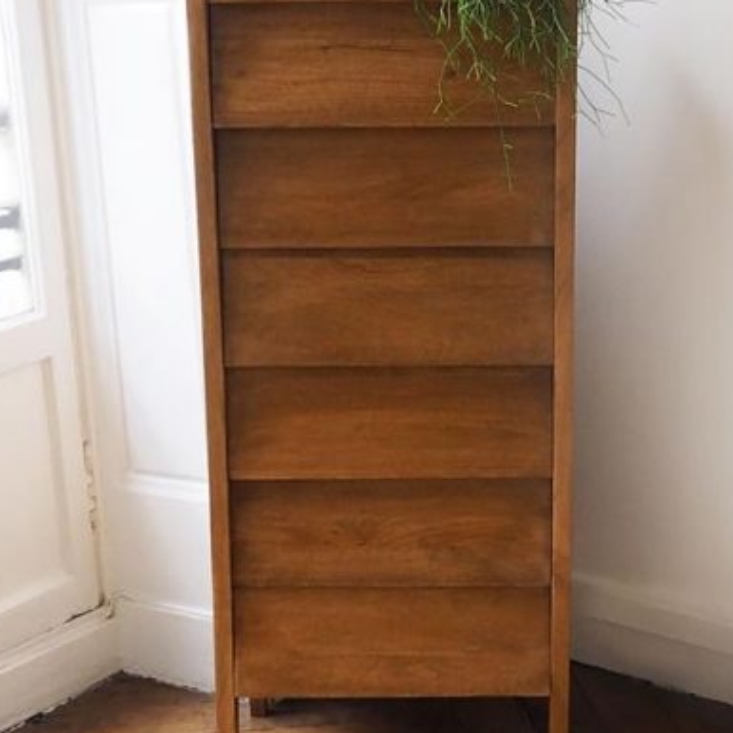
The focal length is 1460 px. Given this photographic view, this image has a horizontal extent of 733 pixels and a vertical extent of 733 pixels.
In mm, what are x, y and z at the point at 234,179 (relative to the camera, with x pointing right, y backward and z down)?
(-178, -1968, -252)

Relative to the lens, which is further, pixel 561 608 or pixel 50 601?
pixel 50 601

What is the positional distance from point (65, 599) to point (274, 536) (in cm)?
65

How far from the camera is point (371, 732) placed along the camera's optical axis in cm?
242

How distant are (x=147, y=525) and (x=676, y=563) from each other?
914 mm

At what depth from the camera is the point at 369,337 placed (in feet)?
6.58

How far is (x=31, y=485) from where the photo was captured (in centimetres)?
252

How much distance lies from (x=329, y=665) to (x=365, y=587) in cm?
13

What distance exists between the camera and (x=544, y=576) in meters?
2.08

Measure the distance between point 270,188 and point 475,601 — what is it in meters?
0.65

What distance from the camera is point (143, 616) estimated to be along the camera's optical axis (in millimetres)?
2628

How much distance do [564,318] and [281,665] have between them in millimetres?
654

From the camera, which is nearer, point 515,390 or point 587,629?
point 515,390

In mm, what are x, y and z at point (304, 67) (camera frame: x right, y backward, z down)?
(-82, -1915, -394)

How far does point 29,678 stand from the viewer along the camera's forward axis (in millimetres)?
2519

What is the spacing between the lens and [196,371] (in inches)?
96.5

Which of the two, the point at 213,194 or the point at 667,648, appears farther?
the point at 667,648

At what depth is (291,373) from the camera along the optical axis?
2036 mm

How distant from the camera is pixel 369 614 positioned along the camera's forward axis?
2.12 m

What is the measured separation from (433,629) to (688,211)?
760mm

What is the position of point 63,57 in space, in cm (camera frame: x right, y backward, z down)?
(-50, -241, -51)
